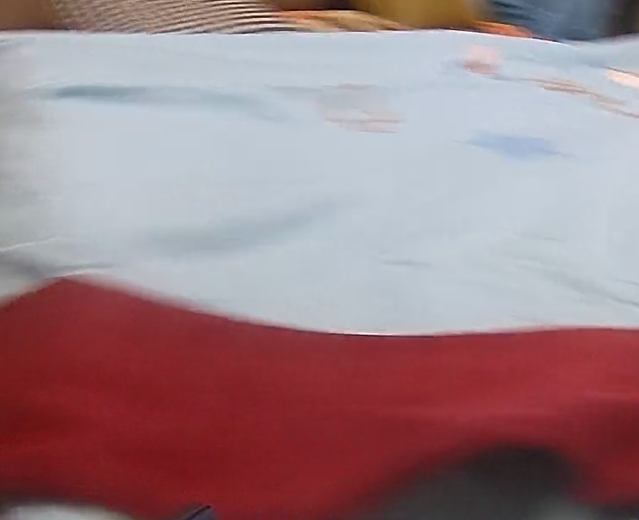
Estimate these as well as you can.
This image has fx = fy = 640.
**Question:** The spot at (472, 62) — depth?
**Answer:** About 37.4 in

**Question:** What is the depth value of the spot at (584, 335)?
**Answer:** About 13.8 in

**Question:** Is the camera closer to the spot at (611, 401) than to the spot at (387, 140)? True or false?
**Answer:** True

